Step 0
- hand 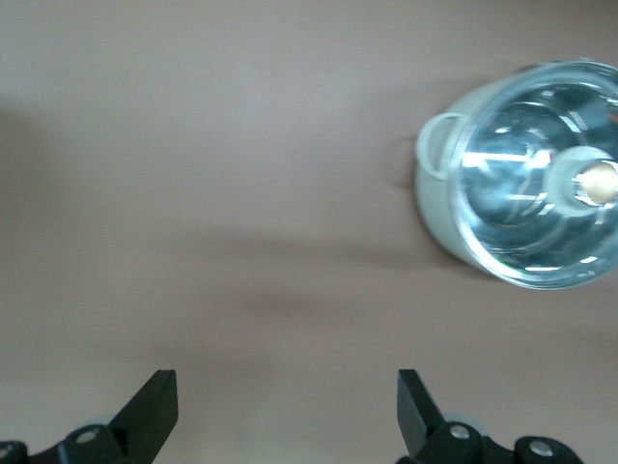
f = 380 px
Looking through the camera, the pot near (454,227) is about 41.2 cm away.
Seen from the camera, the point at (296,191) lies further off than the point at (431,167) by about 10.3 cm.
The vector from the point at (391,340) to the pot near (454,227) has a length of 23.5 cm.
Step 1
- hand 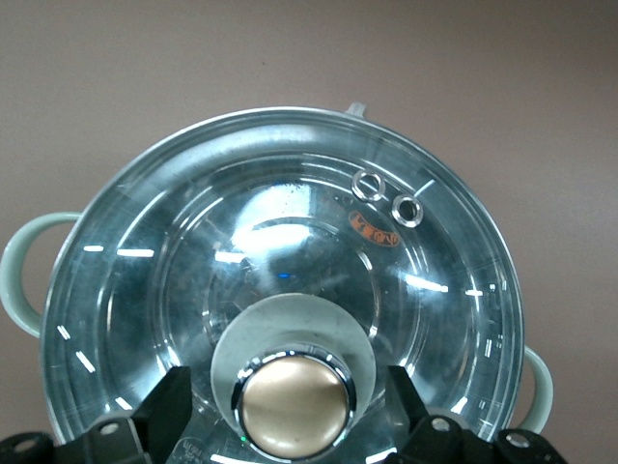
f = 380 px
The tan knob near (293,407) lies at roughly 13.7 cm from the camera.
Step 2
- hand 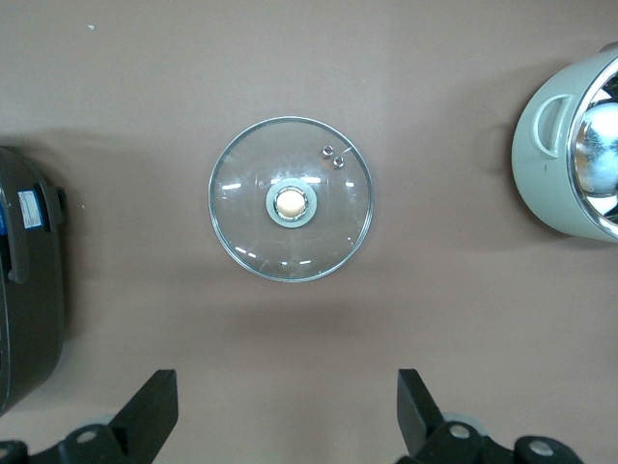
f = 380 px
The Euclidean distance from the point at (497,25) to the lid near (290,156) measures 34.4 cm.
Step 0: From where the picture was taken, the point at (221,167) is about 51.4 cm away.
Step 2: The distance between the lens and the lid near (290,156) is 53.8 cm.
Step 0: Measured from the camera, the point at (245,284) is 54.9 cm away.
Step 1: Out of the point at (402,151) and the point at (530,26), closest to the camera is the point at (402,151).
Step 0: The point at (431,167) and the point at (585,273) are 21.8 cm apart.
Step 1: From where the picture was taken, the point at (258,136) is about 18.2 cm away.
